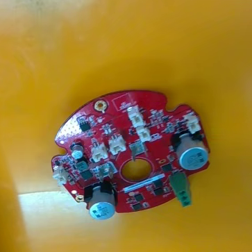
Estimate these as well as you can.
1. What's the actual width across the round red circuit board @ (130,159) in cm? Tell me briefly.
The round red circuit board @ (130,159) has a width of 9.3 cm.
